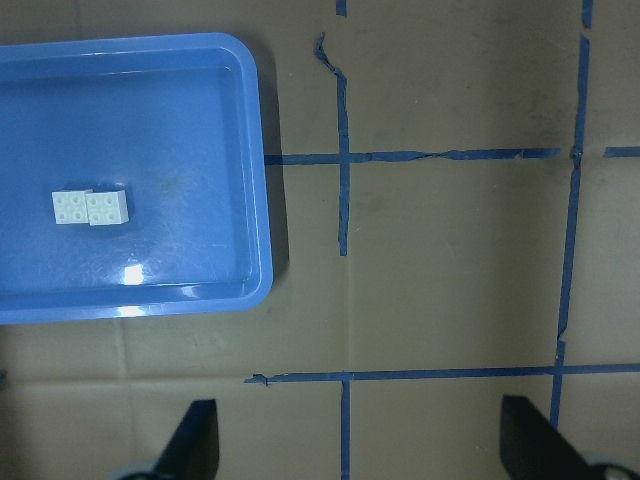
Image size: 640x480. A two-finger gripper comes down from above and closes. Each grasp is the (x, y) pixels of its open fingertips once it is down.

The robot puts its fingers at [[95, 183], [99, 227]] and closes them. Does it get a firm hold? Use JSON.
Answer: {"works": true}

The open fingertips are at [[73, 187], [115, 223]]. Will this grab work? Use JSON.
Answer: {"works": false, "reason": "too_narrow"}

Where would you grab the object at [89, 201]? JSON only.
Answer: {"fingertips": [[92, 179], [96, 231]]}

